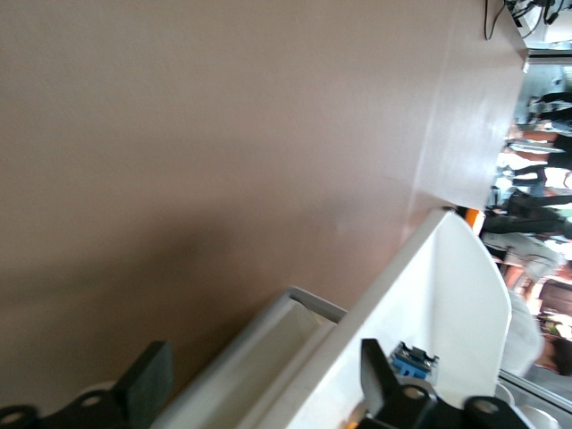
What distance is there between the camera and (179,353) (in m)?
0.38

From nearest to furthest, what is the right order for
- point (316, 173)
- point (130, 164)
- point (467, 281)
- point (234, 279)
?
point (130, 164)
point (467, 281)
point (234, 279)
point (316, 173)

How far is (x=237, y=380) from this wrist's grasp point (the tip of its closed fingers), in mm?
299

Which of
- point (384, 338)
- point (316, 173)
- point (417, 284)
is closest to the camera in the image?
point (384, 338)

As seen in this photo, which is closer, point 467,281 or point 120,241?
point 120,241

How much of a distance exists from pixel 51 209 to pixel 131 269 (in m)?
0.09

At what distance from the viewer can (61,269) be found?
0.27 m

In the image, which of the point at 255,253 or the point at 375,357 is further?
the point at 255,253

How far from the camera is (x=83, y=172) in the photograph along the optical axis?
0.26 m

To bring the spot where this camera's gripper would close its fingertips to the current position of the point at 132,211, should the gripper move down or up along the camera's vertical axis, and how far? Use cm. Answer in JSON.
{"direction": "up", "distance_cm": 6.8}

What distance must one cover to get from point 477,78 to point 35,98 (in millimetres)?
963

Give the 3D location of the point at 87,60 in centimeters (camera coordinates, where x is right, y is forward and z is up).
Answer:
(-14.1, 23.9, 11.0)

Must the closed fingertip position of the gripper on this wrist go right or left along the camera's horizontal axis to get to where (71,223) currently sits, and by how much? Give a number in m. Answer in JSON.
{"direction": "left", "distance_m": 0.155}

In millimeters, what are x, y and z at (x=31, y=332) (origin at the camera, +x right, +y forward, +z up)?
(-196, 262, -87)

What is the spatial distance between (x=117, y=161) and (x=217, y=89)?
11.4 centimetres

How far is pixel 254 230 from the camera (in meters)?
0.41

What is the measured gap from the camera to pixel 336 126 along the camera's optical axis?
1.570 ft

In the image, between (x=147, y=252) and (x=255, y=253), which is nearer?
(x=147, y=252)

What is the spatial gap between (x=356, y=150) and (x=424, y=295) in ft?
0.85

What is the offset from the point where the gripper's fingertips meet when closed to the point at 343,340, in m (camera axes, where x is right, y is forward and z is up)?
(0.048, 0.071, -0.020)

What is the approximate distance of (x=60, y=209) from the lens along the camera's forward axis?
0.830ft

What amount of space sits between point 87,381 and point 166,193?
0.600 feet

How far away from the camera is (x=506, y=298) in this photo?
36.4 cm

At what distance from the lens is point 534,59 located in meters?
1.20

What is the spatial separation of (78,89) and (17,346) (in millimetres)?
195

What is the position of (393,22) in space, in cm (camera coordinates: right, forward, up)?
(15.7, 51.4, 29.3)

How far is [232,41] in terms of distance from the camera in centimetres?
32.0
